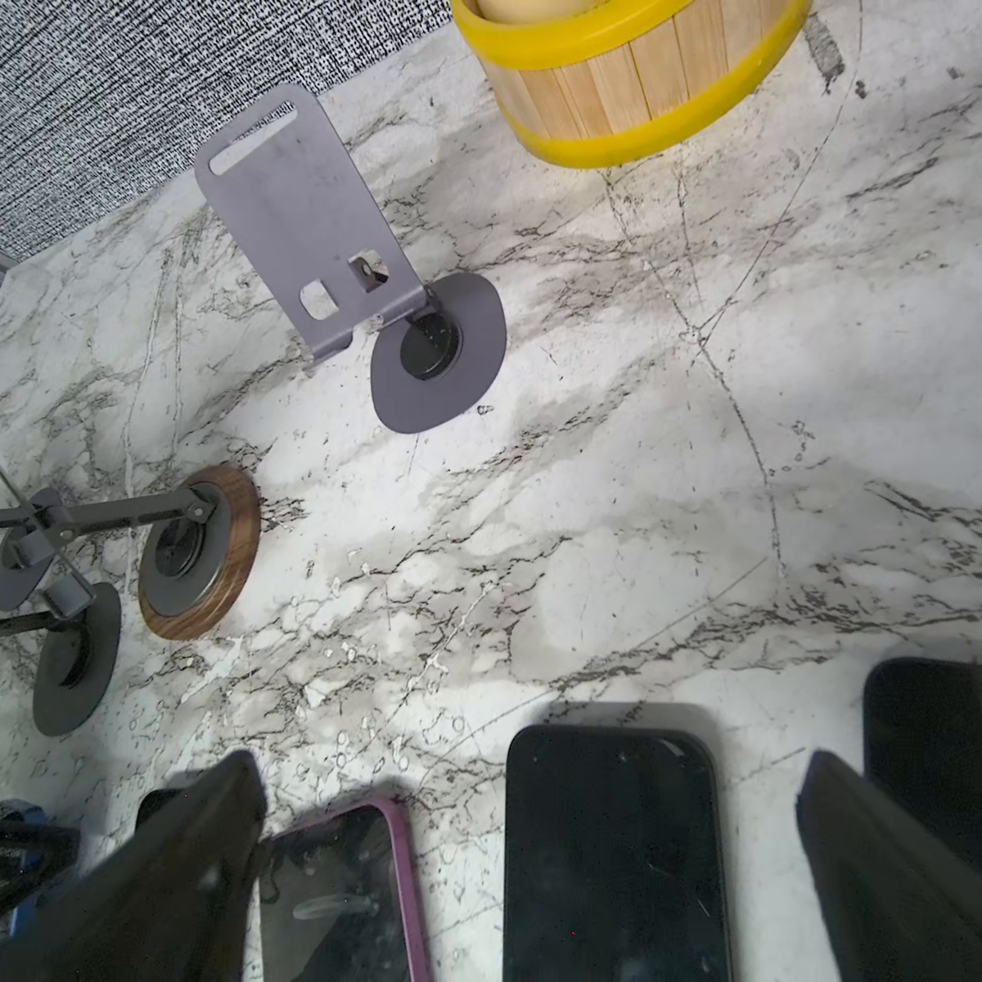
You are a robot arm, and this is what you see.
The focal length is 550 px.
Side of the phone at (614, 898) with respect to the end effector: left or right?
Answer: right
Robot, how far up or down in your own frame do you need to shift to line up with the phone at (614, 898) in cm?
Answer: 9.7 cm down
